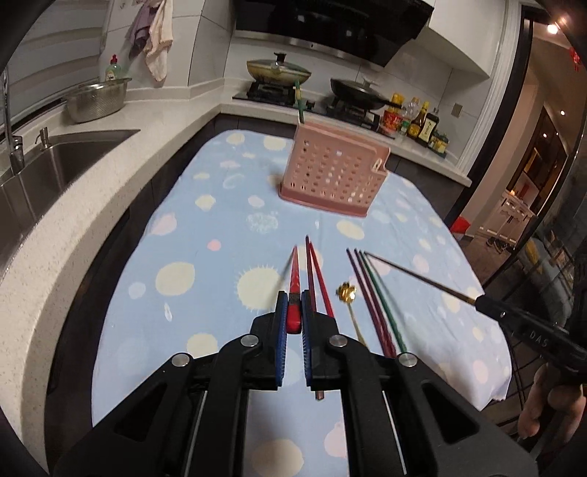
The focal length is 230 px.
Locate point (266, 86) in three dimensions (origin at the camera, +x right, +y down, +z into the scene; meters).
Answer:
(-0.128, -0.717, 0.892)

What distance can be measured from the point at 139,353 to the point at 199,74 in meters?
0.98

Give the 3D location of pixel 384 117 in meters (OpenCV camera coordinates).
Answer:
(0.550, -0.734, 1.155)

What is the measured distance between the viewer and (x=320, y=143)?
1.111 ft

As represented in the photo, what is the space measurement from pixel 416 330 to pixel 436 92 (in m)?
1.65

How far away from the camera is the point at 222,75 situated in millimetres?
1034

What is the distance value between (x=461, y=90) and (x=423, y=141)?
1.713 feet

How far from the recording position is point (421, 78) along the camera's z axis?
1.05m

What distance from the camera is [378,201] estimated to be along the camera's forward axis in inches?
20.33

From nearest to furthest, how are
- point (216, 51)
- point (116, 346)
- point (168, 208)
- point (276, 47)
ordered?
point (116, 346) < point (168, 208) < point (216, 51) < point (276, 47)

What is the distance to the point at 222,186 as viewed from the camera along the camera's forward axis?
38.6cm

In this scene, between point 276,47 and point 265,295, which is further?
point 276,47

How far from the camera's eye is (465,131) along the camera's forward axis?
3.112 feet

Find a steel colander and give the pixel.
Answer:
(97,101)

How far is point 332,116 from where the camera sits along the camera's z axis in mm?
874

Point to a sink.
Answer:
(55, 161)

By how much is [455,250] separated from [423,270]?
7.68 inches

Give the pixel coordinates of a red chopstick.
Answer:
(294, 284)

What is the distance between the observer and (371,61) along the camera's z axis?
948mm

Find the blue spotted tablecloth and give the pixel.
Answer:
[190,235]
